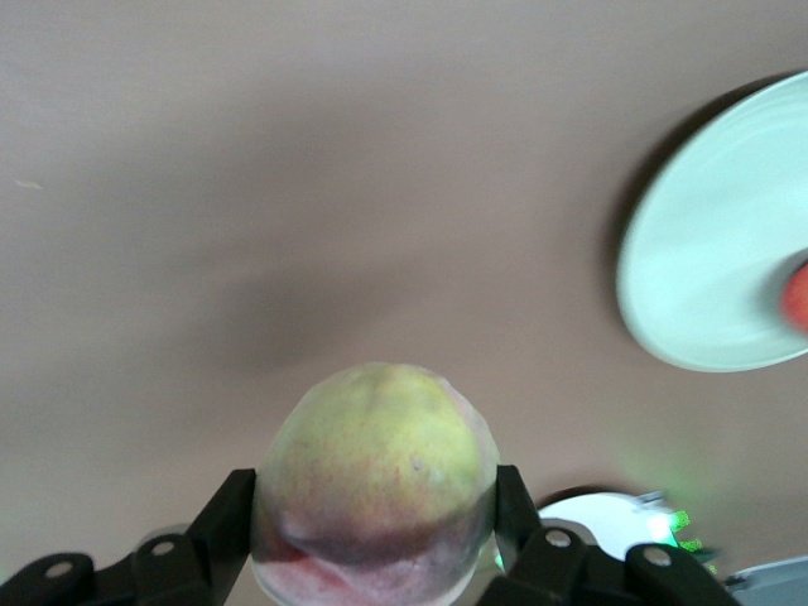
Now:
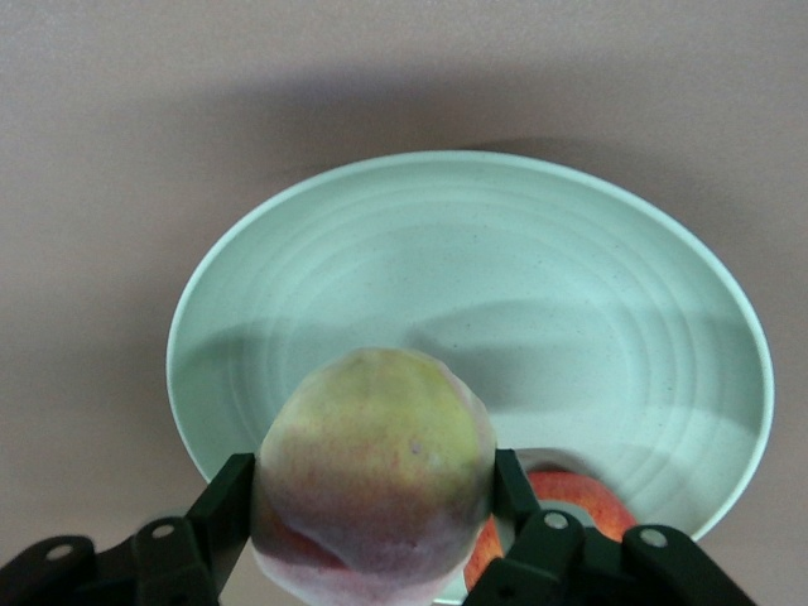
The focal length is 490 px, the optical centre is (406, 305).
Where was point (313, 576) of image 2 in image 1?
moved
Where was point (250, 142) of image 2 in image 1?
[679, 86]
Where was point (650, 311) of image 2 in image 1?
out of view
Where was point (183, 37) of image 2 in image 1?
[656, 34]
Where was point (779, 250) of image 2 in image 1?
out of view
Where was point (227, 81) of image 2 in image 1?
[675, 53]
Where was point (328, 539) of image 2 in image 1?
moved
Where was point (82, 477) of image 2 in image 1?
[501, 349]
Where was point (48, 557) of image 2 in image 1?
on the gripper
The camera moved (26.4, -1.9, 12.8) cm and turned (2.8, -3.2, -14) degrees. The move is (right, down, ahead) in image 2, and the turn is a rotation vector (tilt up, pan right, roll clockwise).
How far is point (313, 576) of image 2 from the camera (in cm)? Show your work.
In image 1: it moved, so can't triangulate
Estimated depth ~ 12.8 cm
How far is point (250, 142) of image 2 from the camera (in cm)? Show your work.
In image 1: (679, 86)
Lens distortion: small
Corrected for the turn = (679, 86) rotated by (-2.8, 3.2, 14) degrees = (754, 183)
Shift in x = 754 - 250 = 504 px
Pixels from centre = 754 - 406 = 348 px
Depth = (focal length * move right - pixels from centre * move ahead) / shift = (490 * 26.4 - 348 * 12.8) / 504 = (12936 - 4454.4) / 504 = 8481.6 / 504 = 16.8 cm
